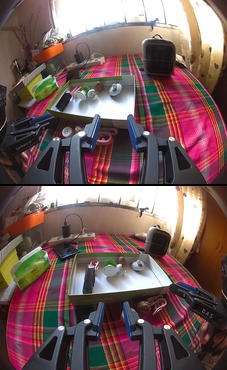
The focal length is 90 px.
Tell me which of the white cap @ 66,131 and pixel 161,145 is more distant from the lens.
The white cap @ 66,131
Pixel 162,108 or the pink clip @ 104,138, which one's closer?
The pink clip @ 104,138
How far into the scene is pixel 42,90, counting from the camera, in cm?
30.7cm
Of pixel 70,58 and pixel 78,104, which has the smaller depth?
Pixel 78,104
